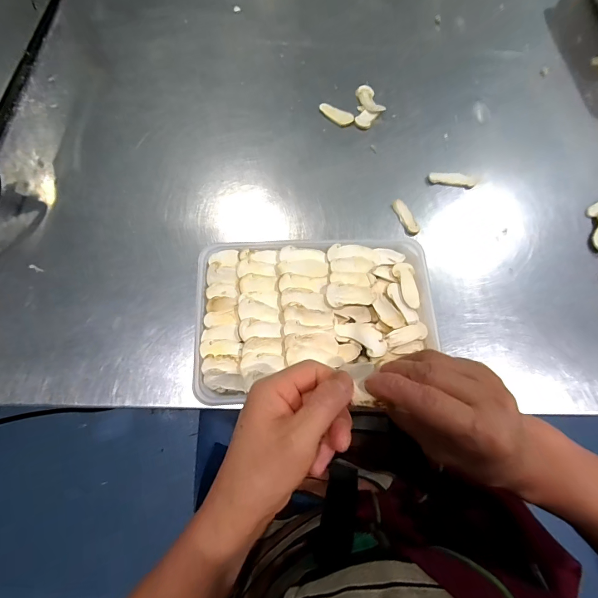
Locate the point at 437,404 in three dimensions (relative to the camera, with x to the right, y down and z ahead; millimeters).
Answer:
(82, 62, 195)

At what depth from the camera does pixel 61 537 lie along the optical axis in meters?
1.005

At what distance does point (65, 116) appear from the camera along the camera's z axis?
0.415m

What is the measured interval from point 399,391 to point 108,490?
1.226 meters

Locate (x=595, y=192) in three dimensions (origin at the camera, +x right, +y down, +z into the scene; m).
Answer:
(0.368, -0.132, 0.408)

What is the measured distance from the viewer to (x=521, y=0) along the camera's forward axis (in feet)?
1.728

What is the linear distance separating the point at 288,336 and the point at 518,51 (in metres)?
0.546

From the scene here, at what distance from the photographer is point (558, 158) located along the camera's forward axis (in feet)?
1.430

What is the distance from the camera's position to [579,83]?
479 millimetres

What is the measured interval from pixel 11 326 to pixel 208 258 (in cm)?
21.2

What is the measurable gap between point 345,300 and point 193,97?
0.337m

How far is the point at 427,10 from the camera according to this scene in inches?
20.03

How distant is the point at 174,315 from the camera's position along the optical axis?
34.4cm

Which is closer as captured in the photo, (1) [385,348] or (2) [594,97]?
(1) [385,348]

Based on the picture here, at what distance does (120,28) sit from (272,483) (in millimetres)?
629

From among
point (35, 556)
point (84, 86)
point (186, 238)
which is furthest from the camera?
point (35, 556)

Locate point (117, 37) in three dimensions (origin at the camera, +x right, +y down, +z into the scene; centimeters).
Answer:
(-26.0, -37.5, 47.2)

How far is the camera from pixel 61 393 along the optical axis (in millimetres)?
318

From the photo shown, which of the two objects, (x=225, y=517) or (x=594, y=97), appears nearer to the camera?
(x=225, y=517)

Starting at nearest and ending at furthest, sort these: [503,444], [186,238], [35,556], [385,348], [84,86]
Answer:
[503,444] → [385,348] → [186,238] → [84,86] → [35,556]

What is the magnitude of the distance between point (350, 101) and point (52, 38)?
1.409 ft

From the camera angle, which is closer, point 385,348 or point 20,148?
point 385,348

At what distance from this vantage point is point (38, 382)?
321 millimetres
